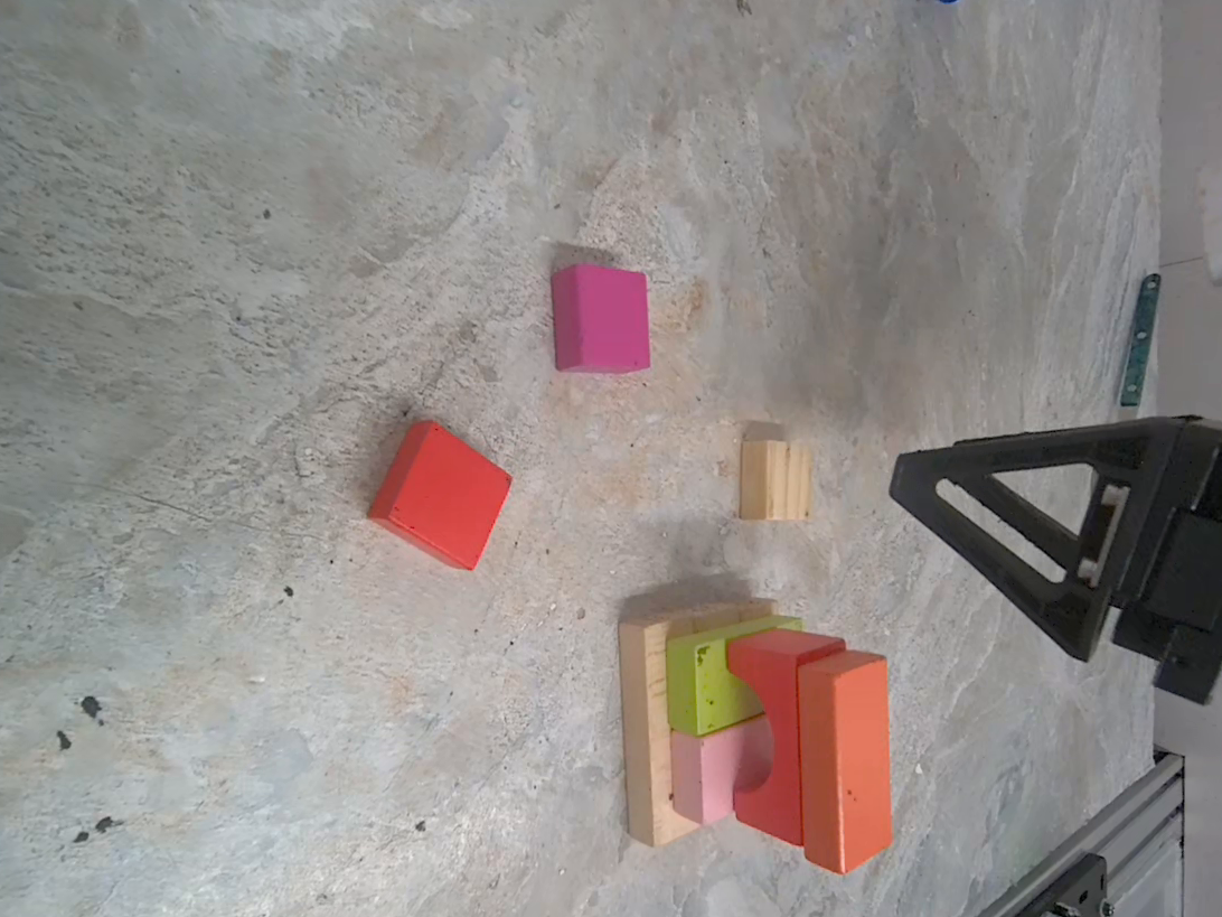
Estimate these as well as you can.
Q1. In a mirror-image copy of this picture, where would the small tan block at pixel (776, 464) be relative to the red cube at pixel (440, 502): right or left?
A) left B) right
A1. A) left

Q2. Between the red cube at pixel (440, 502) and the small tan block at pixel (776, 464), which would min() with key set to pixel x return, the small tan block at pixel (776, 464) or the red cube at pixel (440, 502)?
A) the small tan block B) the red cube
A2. B) the red cube

